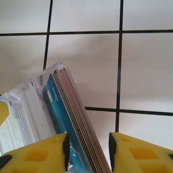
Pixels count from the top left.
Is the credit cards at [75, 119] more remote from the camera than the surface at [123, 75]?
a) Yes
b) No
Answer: b
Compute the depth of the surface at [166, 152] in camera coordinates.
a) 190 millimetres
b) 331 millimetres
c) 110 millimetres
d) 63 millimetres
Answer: d
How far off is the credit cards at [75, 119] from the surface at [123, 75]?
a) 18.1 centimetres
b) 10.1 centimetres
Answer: b
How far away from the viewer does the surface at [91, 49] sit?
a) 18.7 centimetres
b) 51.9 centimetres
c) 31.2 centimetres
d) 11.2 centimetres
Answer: a
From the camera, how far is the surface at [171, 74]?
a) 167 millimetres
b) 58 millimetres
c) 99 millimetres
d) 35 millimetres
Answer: a
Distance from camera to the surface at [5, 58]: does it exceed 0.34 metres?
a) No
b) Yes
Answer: a
